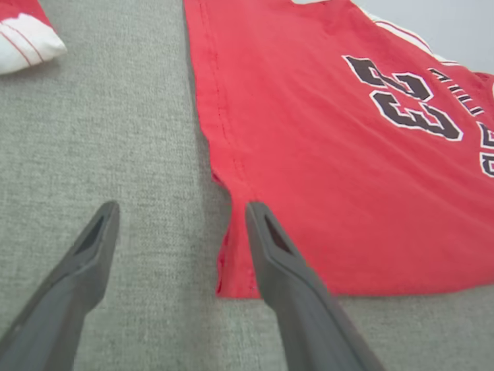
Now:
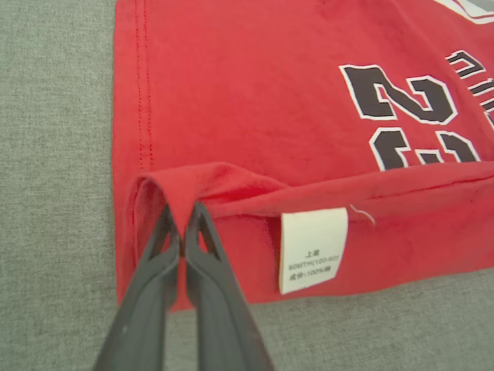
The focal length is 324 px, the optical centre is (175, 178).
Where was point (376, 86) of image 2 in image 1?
[370, 68]
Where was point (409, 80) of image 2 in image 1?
[394, 74]
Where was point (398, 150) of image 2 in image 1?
[392, 104]
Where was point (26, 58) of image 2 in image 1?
[123, 3]
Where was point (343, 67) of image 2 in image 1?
[345, 56]
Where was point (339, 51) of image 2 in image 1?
[341, 49]
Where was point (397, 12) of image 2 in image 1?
[381, 33]
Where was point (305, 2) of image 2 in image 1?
[313, 22]
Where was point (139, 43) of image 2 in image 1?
[200, 11]
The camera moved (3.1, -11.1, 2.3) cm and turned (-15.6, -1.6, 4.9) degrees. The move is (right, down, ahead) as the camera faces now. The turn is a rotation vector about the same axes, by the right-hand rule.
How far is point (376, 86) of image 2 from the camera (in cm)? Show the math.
Match in image 1: (370, 68)
Lens distortion: small
With the camera's turn undone = (370, 68) rotated by (15.6, 1.6, -4.9) degrees = (399, -68)
Disparity in y = -68 - 86 = -154 px
Pixels from centre = -68 - 178 = -246 px
Depth = (focal length × move down - pixels from centre × move ahead) / disparity = (324 × (-11.1) - (-246) × 2.3) / (-154) = (-3596.4 - (-565.8)) / (-154) = -3030.6 / (-154) = 19.7 cm
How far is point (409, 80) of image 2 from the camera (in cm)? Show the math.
Match in image 1: (394, 74)
Lens distortion: too large to triangulate
Depth by eye ≈ 21.1 cm
